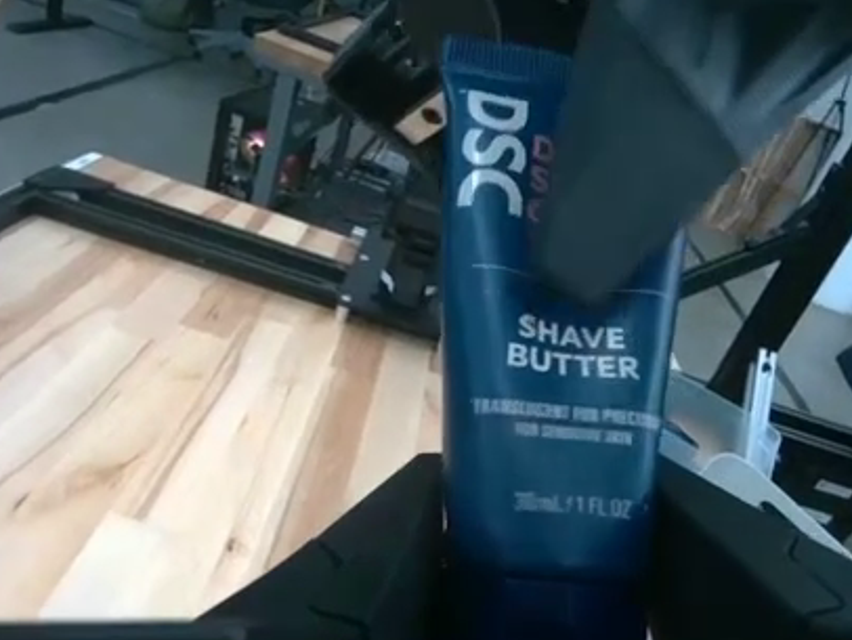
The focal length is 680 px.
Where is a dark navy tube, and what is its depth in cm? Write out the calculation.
Location: (552, 361)
Edges: (446, 379), (664, 383)
Size in the image = √((664 − 446)² + (383 − 379)²) = 218 px
Real size ≈ 2.9 cm
Distance from the camera = focal length × real size / size in the image = 680 × 2.9 / 218 = 9.0 cm
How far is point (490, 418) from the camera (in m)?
0.088
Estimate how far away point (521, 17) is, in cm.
13.4
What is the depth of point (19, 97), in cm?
303.4
